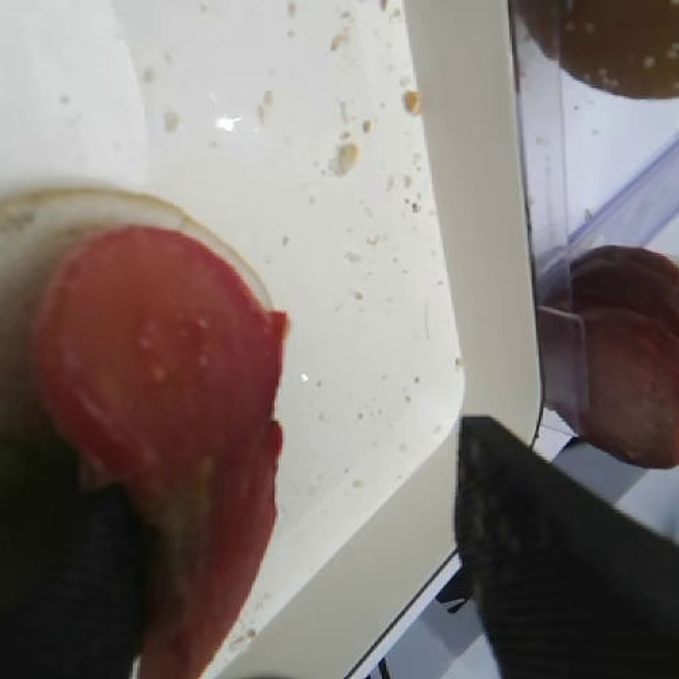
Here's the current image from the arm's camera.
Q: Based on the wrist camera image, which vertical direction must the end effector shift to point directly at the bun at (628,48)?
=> up
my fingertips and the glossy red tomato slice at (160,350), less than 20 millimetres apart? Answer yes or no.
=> no
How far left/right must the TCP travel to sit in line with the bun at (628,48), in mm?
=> 74 millimetres to the right
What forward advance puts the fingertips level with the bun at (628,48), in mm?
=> 71 millimetres
